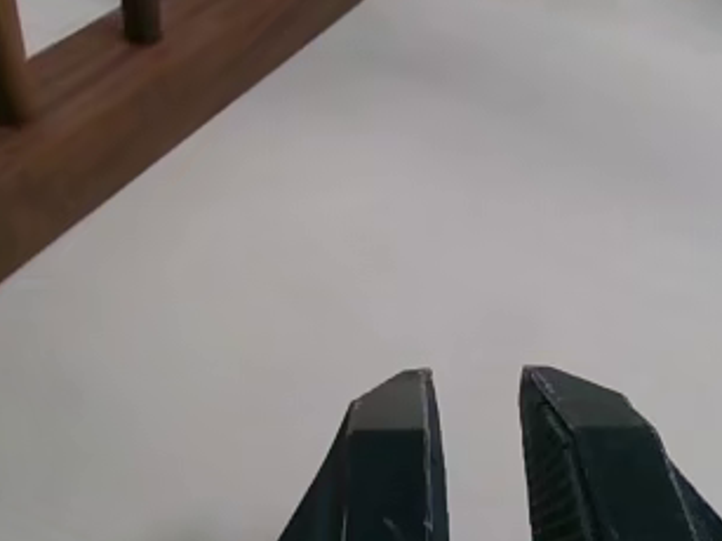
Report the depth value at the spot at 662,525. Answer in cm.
6.8 cm
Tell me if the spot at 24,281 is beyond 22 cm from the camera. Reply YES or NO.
NO
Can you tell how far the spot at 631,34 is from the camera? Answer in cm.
26.7 cm
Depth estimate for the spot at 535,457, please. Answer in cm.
8.9 cm
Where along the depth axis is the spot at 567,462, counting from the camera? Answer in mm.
76 mm
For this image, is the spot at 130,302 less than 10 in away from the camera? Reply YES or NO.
YES
